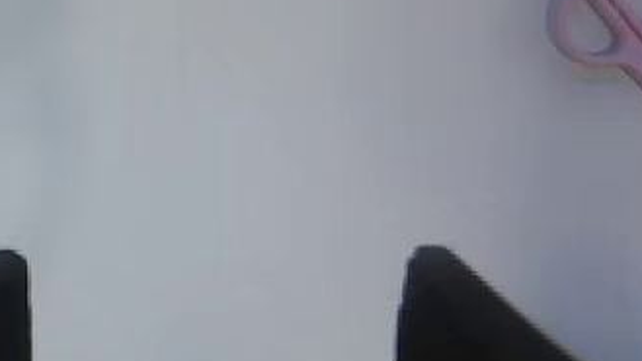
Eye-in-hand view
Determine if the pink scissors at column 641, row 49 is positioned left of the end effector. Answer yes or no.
no
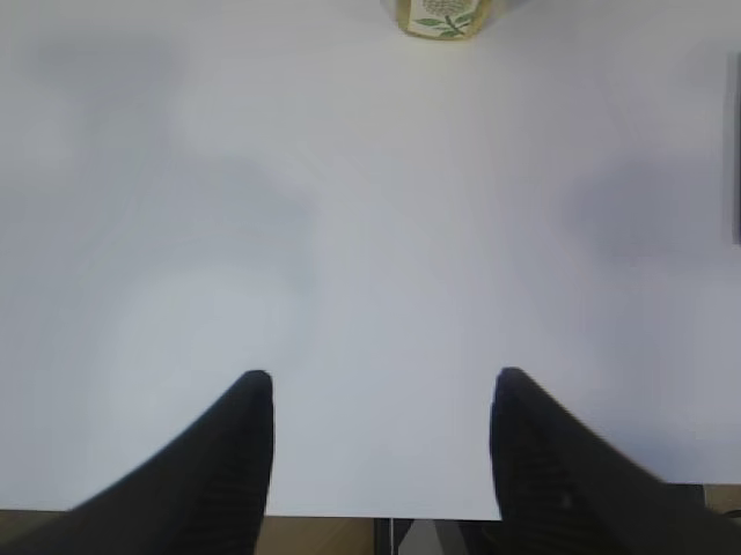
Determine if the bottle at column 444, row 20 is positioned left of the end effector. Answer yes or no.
no
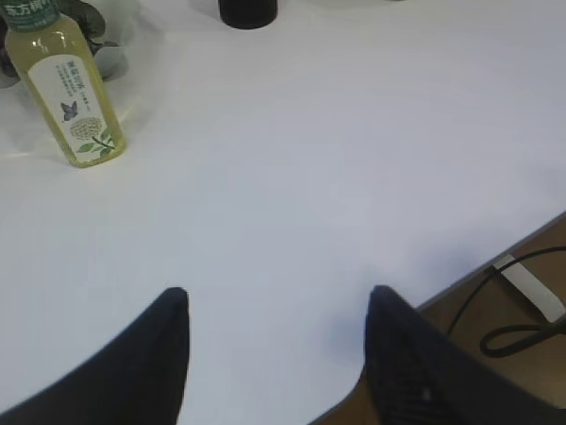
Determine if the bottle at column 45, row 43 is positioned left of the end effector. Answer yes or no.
yes
